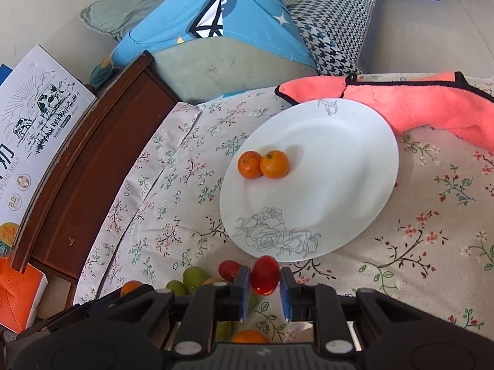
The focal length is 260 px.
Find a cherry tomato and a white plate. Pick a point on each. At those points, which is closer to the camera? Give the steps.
Cherry tomato: pixel (265, 272), depth ≈ 13.6 cm
White plate: pixel (340, 148), depth ≈ 25.6 cm
Compare the depths: 13.6 < 25.6
Answer: cherry tomato
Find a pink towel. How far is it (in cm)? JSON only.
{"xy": [441, 101], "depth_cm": 18.0}
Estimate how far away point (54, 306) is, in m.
0.417
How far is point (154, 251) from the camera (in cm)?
33.9
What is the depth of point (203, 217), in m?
0.319
